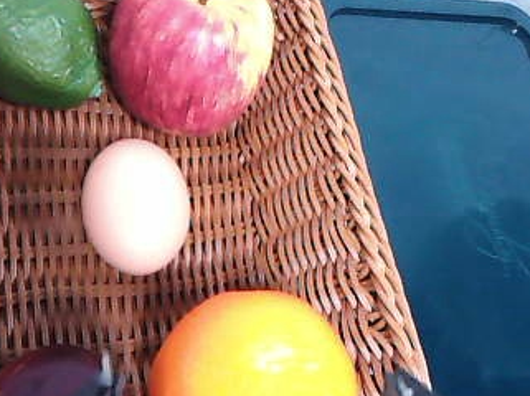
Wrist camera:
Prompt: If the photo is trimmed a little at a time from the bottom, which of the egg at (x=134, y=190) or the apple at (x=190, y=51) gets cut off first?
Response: the egg

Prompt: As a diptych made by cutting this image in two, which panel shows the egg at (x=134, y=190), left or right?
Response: left

